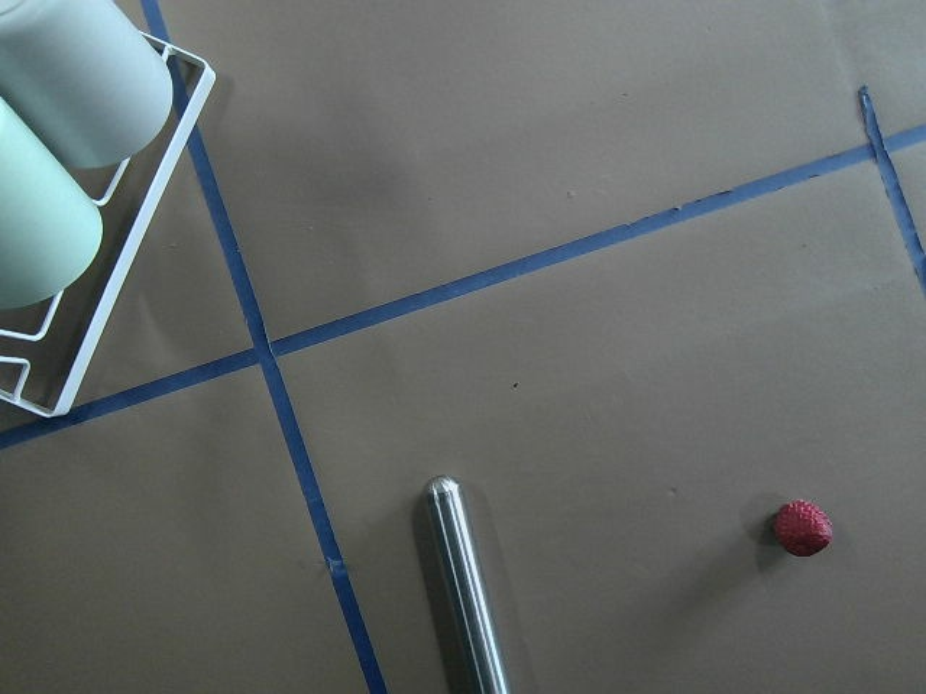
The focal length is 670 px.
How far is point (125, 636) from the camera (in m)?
0.392
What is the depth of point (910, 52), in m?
0.422
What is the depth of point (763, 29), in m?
0.419
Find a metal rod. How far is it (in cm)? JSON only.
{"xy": [444, 498], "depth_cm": 38.7}
